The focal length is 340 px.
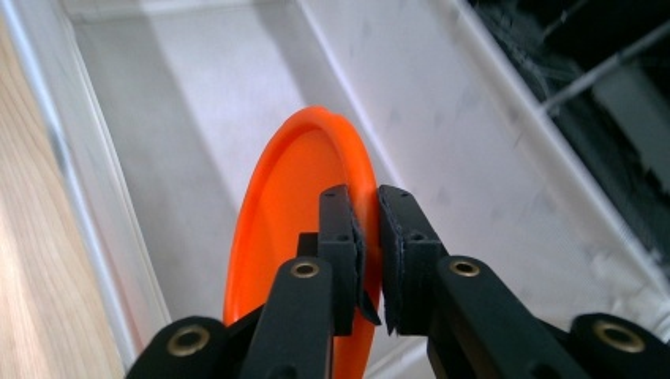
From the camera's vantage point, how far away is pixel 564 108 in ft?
5.672

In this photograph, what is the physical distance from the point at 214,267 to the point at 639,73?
1.694 meters

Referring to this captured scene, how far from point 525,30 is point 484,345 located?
2302 millimetres

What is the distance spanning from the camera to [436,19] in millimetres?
285

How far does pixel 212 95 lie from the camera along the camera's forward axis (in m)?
0.369

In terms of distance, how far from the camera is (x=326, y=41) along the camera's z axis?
0.433 metres

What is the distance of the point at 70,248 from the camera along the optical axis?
0.287 meters

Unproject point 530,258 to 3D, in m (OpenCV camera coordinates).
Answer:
(0.165, 0.058, 0.288)

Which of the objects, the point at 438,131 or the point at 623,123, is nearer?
the point at 438,131

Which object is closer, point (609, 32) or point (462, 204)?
point (462, 204)

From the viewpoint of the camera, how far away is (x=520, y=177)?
27.2cm

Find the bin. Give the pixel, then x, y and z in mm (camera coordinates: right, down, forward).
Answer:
(157, 101), at (-181, -89, 349)

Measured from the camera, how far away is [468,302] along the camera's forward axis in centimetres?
6.2

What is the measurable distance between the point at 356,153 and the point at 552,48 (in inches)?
86.05

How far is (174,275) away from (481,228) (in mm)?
283

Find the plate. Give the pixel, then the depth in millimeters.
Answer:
(293, 213), 208 millimeters

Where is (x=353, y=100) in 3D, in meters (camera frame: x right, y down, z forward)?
(0.023, -0.109, 0.420)

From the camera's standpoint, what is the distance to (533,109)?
24.5 cm

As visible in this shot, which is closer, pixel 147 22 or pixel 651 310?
pixel 651 310
